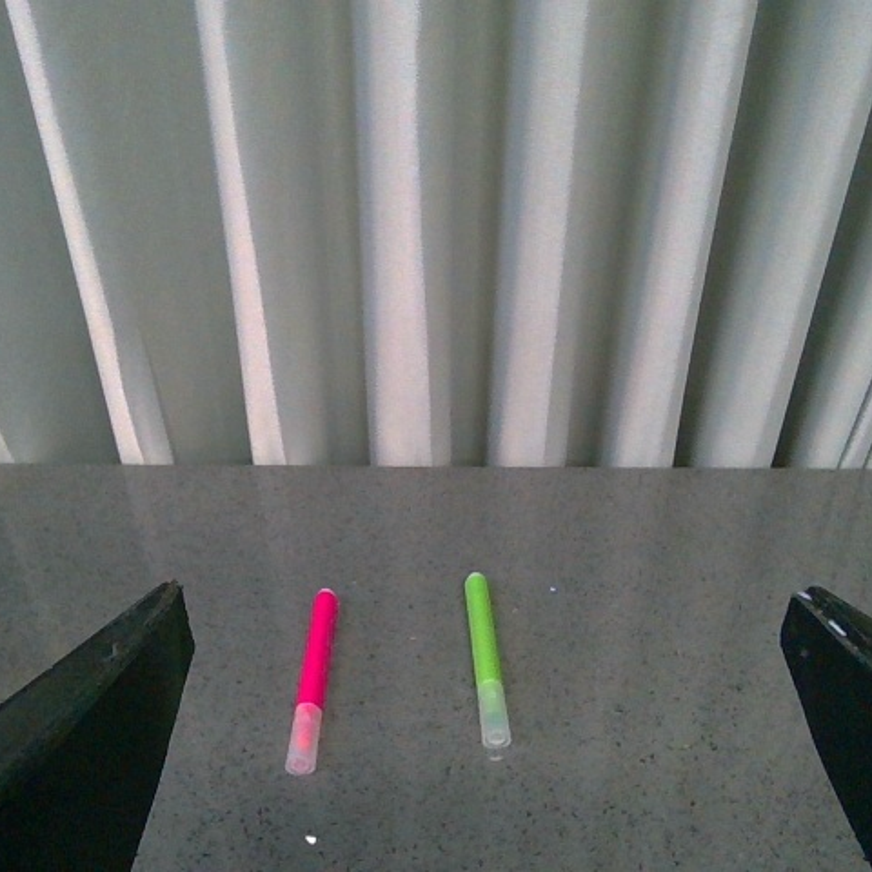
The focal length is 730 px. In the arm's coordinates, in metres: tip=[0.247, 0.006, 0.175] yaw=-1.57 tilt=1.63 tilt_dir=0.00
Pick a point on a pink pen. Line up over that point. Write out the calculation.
Pink pen: at (318, 645)
Spot straight below the gripper: below the picture
Error right in the picture ≈ -0.075 m
Error up in the picture ≈ 0.267 m
Picture right, in the arm's axes = (cos(yaw), sin(yaw)) = (cos(-1.57), sin(-1.57)) = (0.001, -1.000)
Picture up, in the arm's axes = (-sin(yaw), cos(yaw)) = (1.000, 0.001)
Move = error right × picture right + error up × picture up = -0.075 × (0.001, -1.000) + 0.267 × (1.000, 0.001) = (0.267, 0.075) m
New position = tip + move = (0.247, 0.006) + (0.267, 0.075) = (0.514, 0.081) m
Length of the move = √(0.267² + 0.075²) = 0.277 m
Already lined up (within 0.02 m)? 0.277 ≥ 0.02, so no
